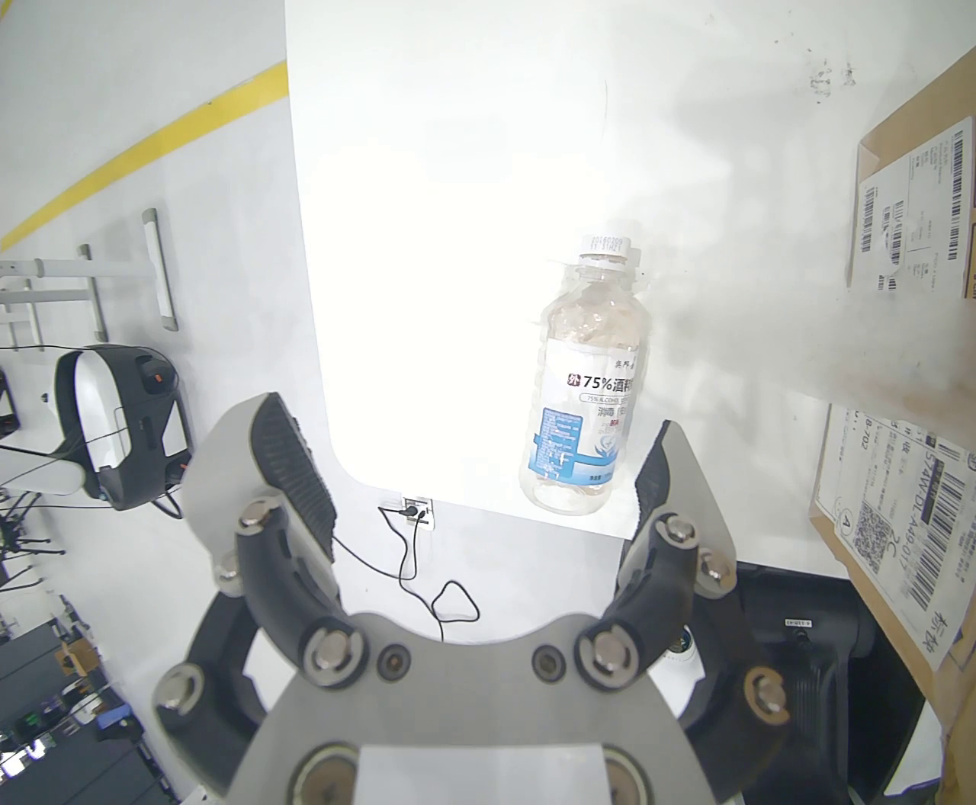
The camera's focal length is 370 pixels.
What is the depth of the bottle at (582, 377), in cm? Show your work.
Physical size: about 17.8 cm
Opposite edges: (557, 513), (610, 235)
Size in the image = sqrt((610 - 557)^2 + (513 - 235)^2) = 283 px
Distance = focal length * physical size / size in the image = 370 * 17.8 / 283 = 23.3 cm
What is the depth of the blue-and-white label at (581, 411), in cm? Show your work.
Physical size: about 8.7 cm
Opposite edges: (571, 483), (592, 347)
Size in the image = sqrt((592 - 571)^2 + (483 - 347)^2) = 138 px
Distance = focal length * physical size / size in the image = 370 * 8.7 / 138 = 23.3 cm
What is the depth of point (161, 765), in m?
3.485
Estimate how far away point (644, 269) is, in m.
0.242
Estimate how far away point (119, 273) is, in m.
1.371
